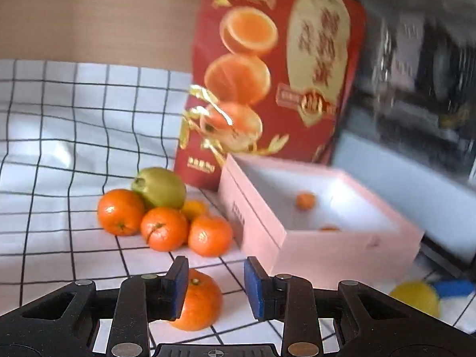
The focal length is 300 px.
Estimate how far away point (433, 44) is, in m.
0.33
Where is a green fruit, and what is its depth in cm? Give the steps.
Pixel: (161, 187)
Opposite edges: (131, 186), (185, 189)
Span in pixels = sqrt((185 - 131)**2 + (189 - 186)**2) = 54 px
Actual span ~ 6.1 cm
Distance = focal length * actual span / span in pixels = 300 * 6.1 / 54 = 33.9 cm
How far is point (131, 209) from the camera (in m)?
0.28
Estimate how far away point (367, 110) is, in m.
0.50
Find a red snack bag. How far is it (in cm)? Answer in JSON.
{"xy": [277, 43], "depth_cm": 37.4}
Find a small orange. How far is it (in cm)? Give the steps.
Pixel: (121, 207)
Opposite edges: (98, 203), (141, 220)
Span in pixels = sqrt((141 - 98)**2 + (220 - 203)**2) = 46 px
Actual span ~ 4.6 cm
Distance = focal length * actual span / span in pixels = 300 * 4.6 / 46 = 30.0 cm
